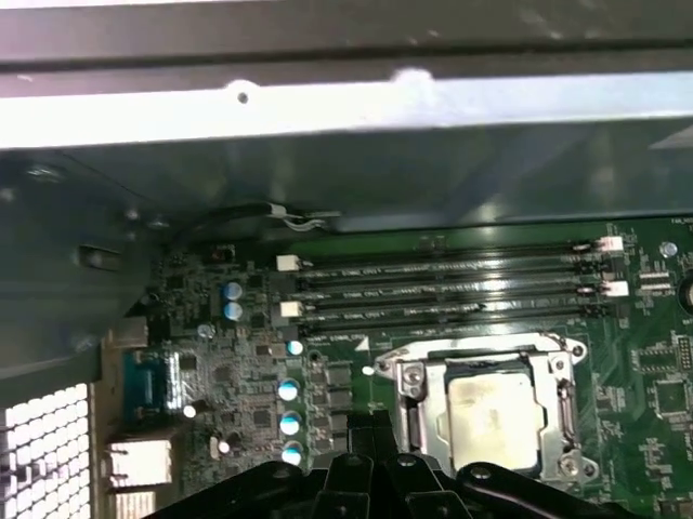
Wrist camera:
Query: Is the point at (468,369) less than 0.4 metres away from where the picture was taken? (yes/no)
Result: yes
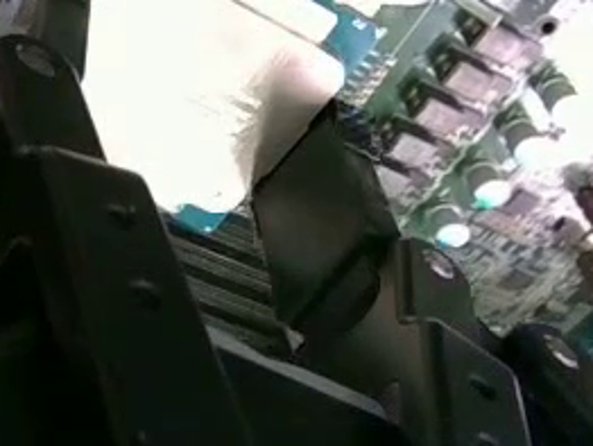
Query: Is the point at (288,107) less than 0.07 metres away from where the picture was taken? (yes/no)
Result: no
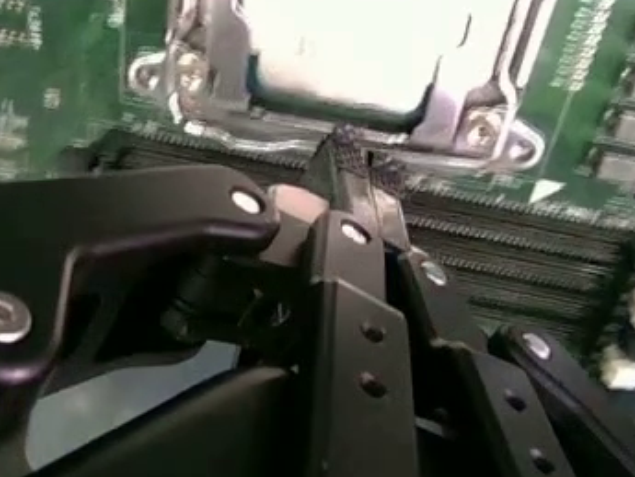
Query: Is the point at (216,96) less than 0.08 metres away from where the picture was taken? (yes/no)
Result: no
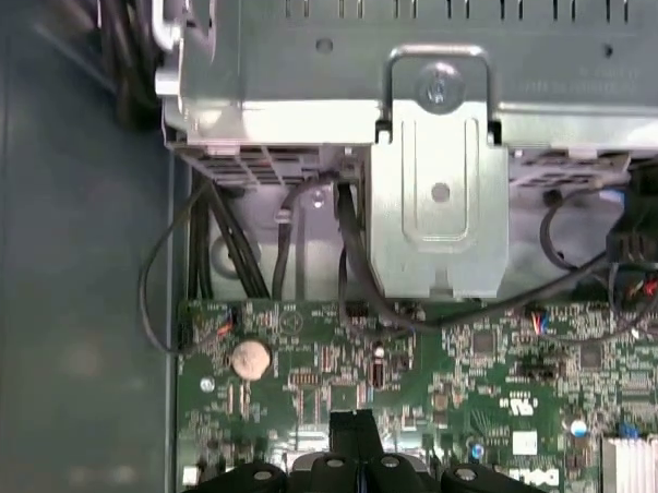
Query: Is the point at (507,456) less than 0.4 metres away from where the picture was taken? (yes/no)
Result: yes
